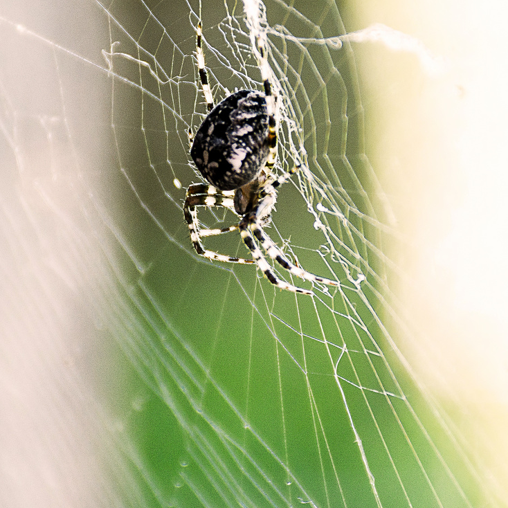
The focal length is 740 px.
Query: depth of the spider at pixel [240, 170]
Tell me briefly.
Result: Relative to the camera, the spider at pixel [240, 170] sits at a depth of 81 mm.
Query: How far is the surface at [483, 64] from me, looking through this camera? Tell me briefly.
Result: The estimated depth of the surface at [483, 64] from the camera is 120 mm.
Query: Is the surface at [53, 444] less than 100 mm from the camera? Answer yes or no.
Result: Yes.
Query: How far do you reckon the spider at pixel [240, 170] is from the surface at [53, 444]? Tell me briefly.
Result: The spider at pixel [240, 170] and the surface at [53, 444] sit about 34 mm from each other.
Query: The surface at [493, 63] is how far from the camera? Tell me briefly.
Result: The distance between the lens and the surface at [493, 63] is 120 mm.
